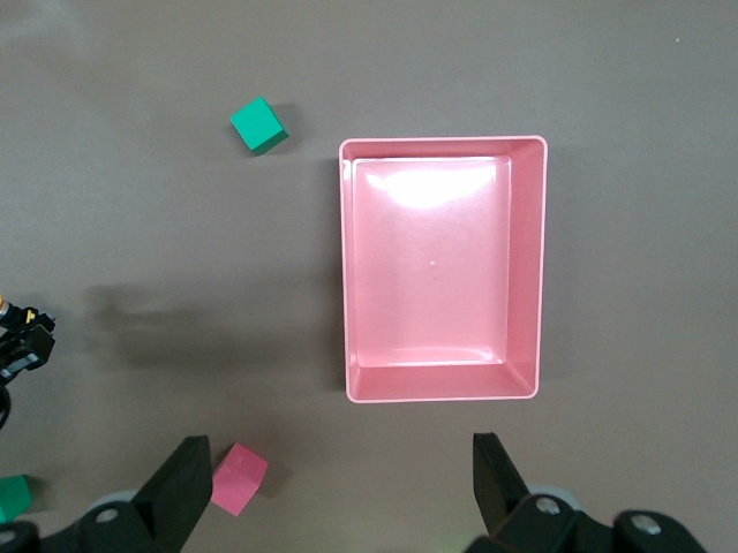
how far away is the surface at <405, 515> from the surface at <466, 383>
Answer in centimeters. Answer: 26.0 centimeters.
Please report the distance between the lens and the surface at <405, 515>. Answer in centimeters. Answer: 69.8 centimeters.
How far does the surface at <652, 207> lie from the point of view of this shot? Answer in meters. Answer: 0.618 meters.
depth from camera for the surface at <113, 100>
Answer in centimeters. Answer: 59.3 centimeters.
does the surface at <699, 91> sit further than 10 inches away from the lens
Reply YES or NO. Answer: YES.
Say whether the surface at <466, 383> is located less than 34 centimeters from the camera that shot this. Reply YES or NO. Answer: NO.
